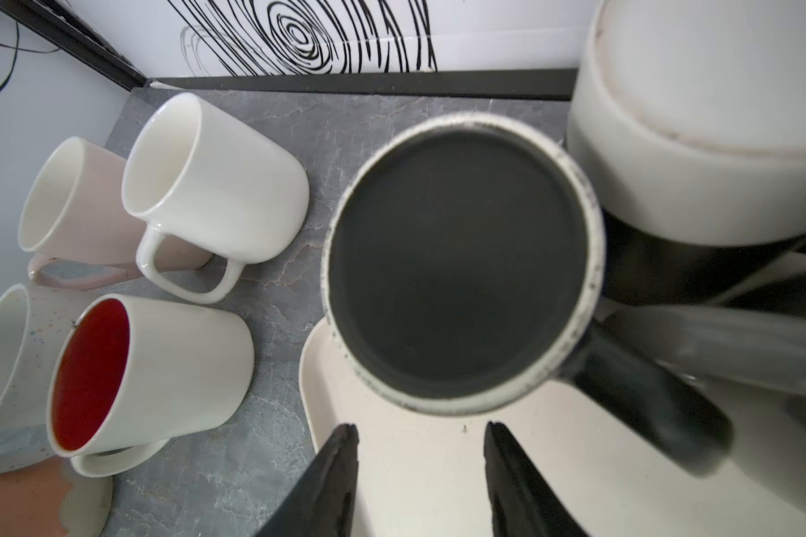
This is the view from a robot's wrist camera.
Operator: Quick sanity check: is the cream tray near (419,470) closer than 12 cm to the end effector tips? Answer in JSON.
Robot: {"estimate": true}
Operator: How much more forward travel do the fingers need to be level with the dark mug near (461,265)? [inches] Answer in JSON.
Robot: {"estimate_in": 0.4}
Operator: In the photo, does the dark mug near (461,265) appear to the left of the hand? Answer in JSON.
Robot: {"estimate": false}
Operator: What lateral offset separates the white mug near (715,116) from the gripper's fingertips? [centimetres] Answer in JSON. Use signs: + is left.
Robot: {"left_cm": -5.9}
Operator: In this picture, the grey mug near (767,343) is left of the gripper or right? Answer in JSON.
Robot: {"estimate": "right"}
